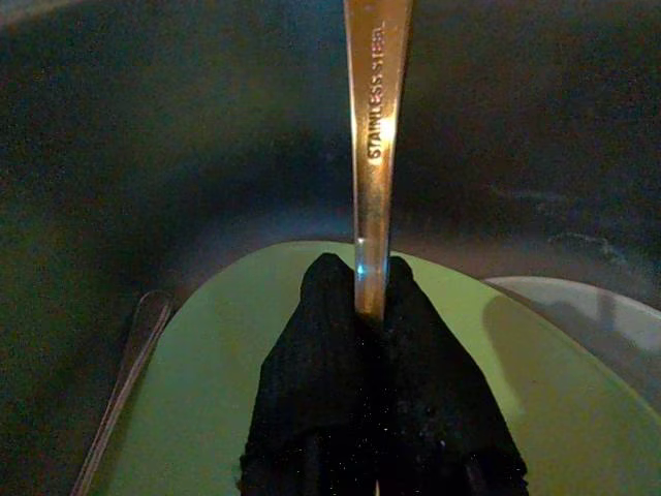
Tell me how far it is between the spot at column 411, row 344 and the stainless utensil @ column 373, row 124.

Straight line: 0.040 m.

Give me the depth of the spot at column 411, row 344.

It's about 0.067 m away.

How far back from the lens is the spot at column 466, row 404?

Its depth is about 0.059 m.

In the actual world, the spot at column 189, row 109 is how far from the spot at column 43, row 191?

Close to 0.074 m.

